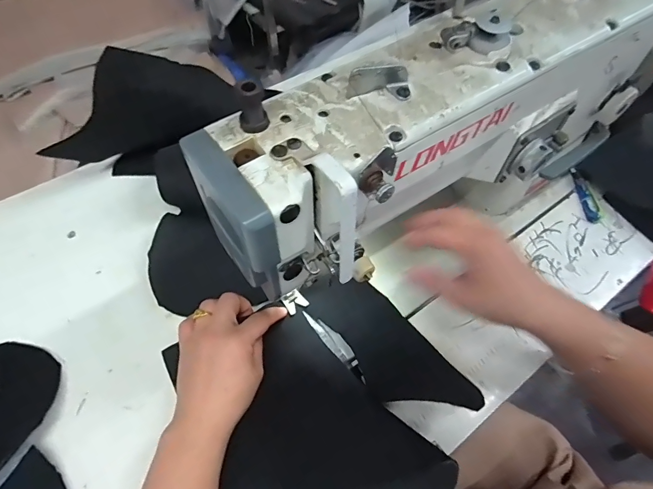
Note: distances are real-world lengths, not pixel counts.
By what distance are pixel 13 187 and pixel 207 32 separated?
803 millimetres

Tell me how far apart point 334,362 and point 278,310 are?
7.6 cm

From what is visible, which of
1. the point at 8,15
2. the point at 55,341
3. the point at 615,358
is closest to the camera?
the point at 615,358

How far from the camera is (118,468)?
344 millimetres

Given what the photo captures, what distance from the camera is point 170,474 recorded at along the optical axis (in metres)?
0.294

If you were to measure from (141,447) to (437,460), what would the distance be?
10.11 inches

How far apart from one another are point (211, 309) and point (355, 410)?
161 mm

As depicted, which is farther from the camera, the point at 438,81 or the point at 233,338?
the point at 233,338

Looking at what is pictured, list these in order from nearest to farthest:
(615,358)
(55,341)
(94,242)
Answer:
(615,358)
(55,341)
(94,242)

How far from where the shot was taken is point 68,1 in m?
1.312

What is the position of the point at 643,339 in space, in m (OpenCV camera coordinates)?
(0.267, 0.080, 0.326)

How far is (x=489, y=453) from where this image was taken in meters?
0.471

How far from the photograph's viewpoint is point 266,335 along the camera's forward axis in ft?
1.294

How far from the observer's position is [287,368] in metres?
0.372

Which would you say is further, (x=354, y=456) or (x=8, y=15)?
(x=8, y=15)

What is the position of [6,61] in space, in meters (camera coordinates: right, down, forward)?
(-1.031, -0.590, 1.280)

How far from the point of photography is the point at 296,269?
0.952ft

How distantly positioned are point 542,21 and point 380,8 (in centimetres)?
132.8

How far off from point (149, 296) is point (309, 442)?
22.5cm

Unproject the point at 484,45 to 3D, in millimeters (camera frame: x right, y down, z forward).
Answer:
(111, -140, 275)

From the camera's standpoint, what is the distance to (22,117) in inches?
46.62

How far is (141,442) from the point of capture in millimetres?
356

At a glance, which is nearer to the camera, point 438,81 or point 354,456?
point 438,81
